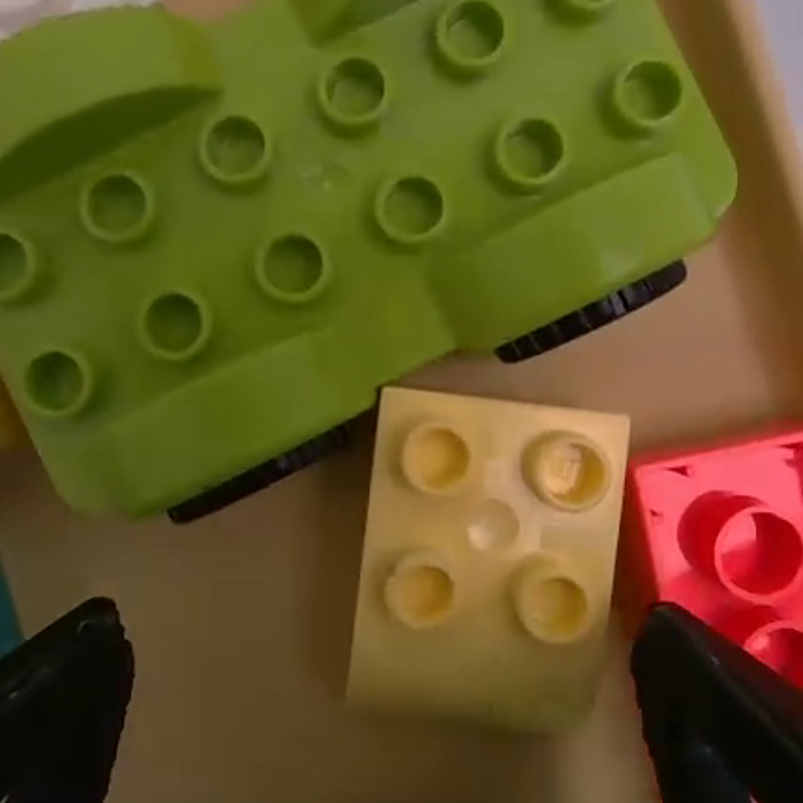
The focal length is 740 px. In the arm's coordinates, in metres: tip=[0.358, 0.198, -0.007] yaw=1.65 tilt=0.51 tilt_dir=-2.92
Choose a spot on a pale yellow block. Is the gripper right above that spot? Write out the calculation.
Pale yellow block: pixel (496, 496)
Spot straight below the gripper: (380, 642)
Gap right in the image ≈ 0.016 m
Gap up in the image ≈ 0.020 m
Image right, in the arm's axes = (cos(yaw), sin(yaw)) = (cos(1.65), sin(1.65)) = (-0.079, 0.997)
Image up, in the arm's axes = (-sin(yaw), cos(yaw)) = (-0.997, -0.079)
Move = gap right × image right + gap up × image up = 0.016 × (-0.079, 0.997) + 0.020 × (-0.997, -0.079) = (-0.021, 0.014) m
New position = tip + move = (0.358, 0.198) + (-0.021, 0.014) = (0.337, 0.212) m
Distance to move = √((-0.021)² + 0.014²) = 0.025 m
Lined up (within 0.02 m)? 0.025 ≥ 0.02, so no
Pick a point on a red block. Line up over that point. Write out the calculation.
Red block: pixel (762, 533)
Spot straight below the gripper: (380, 642)
Gap right in the image ≈ 0.053 m
Gap up in the image ≈ 0.013 m
Image right, in the arm's axes = (cos(yaw), sin(yaw)) = (cos(1.65), sin(1.65)) = (-0.079, 0.997)
Image up, in the arm's axes = (-sin(yaw), cos(yaw)) = (-0.997, -0.079)
Move = gap right × image right + gap up × image up = 0.053 × (-0.079, 0.997) + 0.013 × (-0.997, -0.079) = (-0.017, 0.052) m
New position = tip + move = (0.358, 0.198) + (-0.017, 0.052) = (0.341, 0.250) m
Distance to move = √((-0.017)² + 0.052²) = 0.055 m
Lined up already (within 0.02 m)? 0.055 ≥ 0.02, so no
